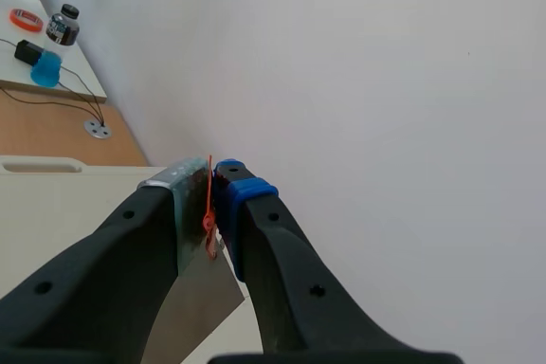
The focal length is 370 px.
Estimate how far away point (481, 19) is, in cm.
52.6
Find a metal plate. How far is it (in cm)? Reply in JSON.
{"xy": [94, 128], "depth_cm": 97.2}
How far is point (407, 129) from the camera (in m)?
0.593
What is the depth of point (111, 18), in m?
1.126
